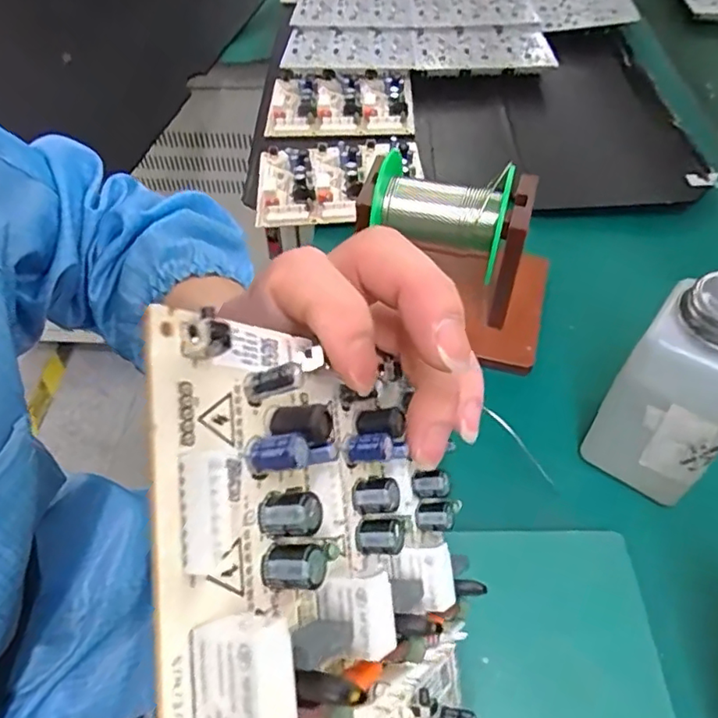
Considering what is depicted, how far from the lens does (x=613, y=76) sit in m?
0.57

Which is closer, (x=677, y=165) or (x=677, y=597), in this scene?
(x=677, y=597)

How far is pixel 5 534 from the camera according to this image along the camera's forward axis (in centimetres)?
29.7

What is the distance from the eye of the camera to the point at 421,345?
0.15 m

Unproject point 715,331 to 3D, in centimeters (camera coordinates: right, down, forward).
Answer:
(14.0, -1.1, 22.6)

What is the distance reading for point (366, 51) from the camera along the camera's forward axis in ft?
1.93

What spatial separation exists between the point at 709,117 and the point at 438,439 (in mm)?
537

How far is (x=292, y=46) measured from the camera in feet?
1.93

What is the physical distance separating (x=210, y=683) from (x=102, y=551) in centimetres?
35.7

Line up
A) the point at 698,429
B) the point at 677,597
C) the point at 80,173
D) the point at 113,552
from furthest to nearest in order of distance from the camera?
the point at 113,552, the point at 80,173, the point at 677,597, the point at 698,429

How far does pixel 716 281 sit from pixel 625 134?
35.7cm

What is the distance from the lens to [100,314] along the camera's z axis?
342 millimetres

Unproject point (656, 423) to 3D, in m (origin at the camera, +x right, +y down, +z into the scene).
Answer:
(0.136, 0.029, 0.262)

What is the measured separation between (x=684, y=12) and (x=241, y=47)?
527 mm

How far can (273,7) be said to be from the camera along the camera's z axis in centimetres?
71.9

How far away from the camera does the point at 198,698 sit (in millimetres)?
106

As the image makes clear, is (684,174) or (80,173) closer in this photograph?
(80,173)

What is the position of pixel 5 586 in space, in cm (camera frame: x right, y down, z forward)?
(-18.6, 12.0, 30.2)

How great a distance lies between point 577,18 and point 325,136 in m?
0.32

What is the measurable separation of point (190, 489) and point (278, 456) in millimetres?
22

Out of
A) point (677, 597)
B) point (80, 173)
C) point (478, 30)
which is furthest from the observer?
point (478, 30)

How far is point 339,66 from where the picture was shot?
1.875 ft

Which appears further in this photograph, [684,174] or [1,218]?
[684,174]
